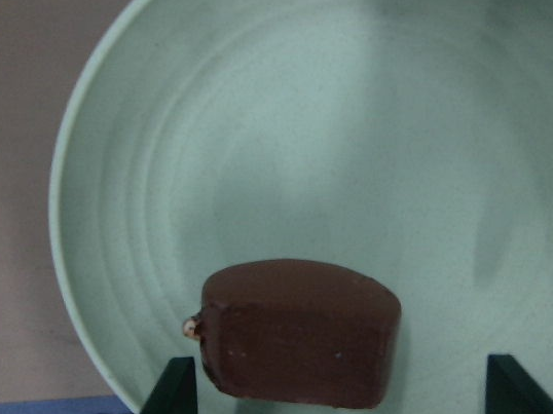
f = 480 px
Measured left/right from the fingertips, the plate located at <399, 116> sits 21 mm right.
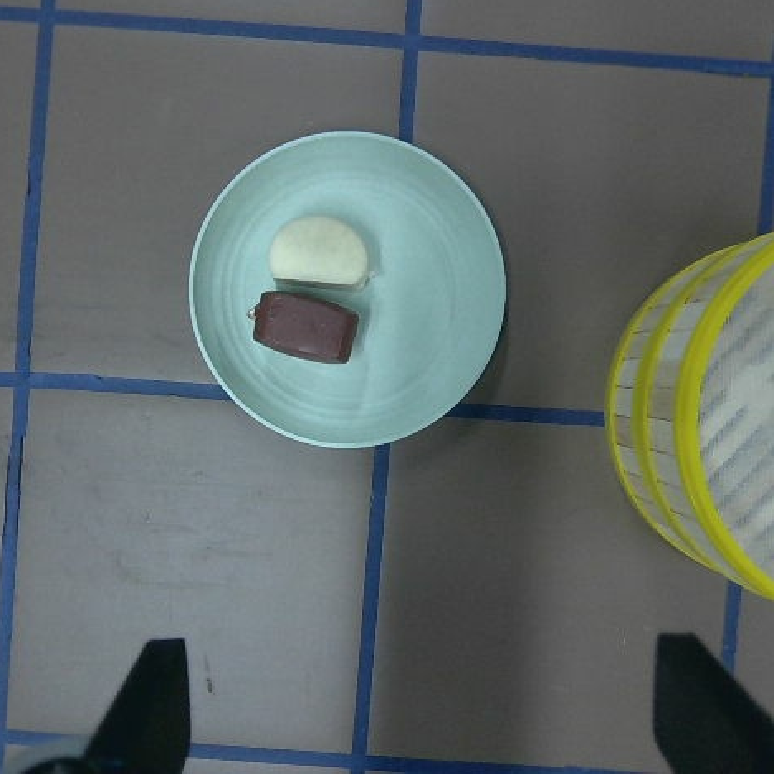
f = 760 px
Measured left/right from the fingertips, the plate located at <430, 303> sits 37 mm right.
